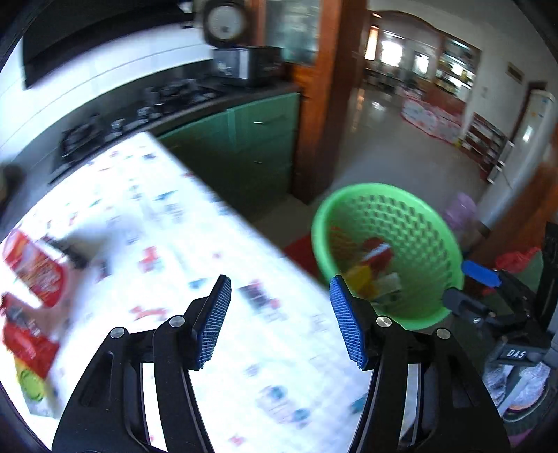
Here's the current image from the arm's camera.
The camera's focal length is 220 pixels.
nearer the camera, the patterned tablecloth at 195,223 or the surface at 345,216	patterned tablecloth at 195,223
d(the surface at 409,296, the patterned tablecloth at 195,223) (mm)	418
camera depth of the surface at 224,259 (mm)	240
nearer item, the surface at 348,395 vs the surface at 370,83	surface at 348,395
